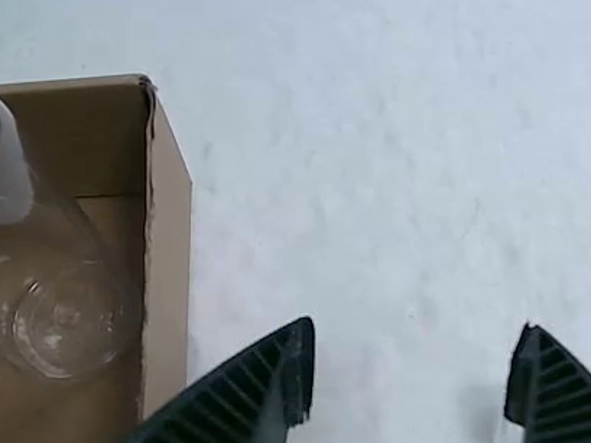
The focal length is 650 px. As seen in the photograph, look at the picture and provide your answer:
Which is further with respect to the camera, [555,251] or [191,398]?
[555,251]

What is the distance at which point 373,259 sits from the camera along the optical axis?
21.9 cm

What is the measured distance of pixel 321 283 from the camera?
0.709 feet

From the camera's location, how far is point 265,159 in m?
0.246

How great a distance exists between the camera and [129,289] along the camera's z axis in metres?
0.221

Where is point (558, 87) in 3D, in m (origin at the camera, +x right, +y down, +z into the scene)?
(0.103, -0.053, 0.252)

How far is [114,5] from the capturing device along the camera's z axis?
0.978ft

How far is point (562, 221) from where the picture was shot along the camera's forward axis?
8.63 inches

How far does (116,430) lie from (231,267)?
62 millimetres

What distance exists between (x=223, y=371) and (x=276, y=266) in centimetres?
10.2

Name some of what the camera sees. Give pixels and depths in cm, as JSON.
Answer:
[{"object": "box", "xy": [161, 228], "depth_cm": 18.6}]

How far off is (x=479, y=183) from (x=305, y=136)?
0.067 metres

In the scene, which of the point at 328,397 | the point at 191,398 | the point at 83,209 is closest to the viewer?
the point at 191,398

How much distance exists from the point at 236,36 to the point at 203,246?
0.101 meters

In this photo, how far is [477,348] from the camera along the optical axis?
19.8 centimetres

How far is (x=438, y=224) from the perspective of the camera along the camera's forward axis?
0.733ft

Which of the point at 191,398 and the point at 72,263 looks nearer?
the point at 191,398

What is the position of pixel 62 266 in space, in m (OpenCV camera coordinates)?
(-0.076, 0.015, 0.223)
